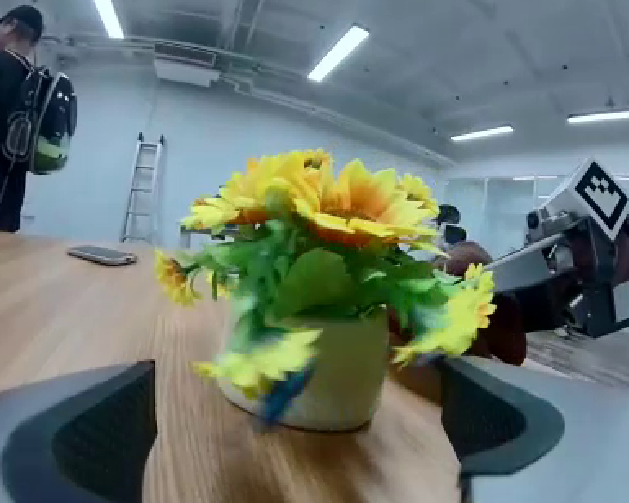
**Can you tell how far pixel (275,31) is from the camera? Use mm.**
2826 millimetres

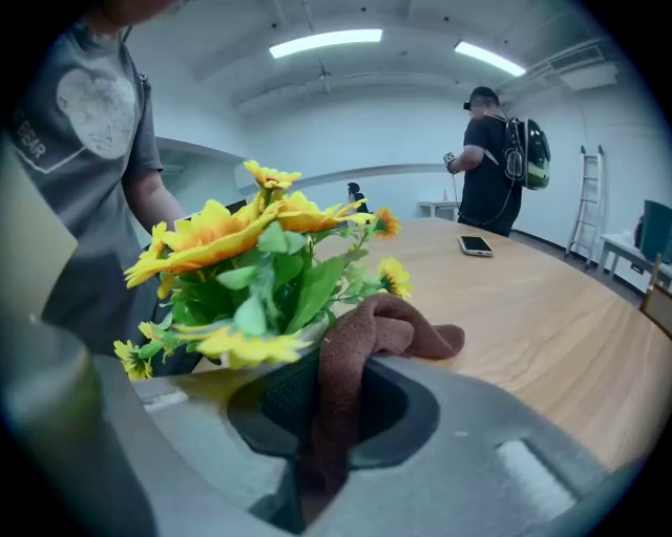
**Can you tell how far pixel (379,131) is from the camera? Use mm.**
2210 millimetres

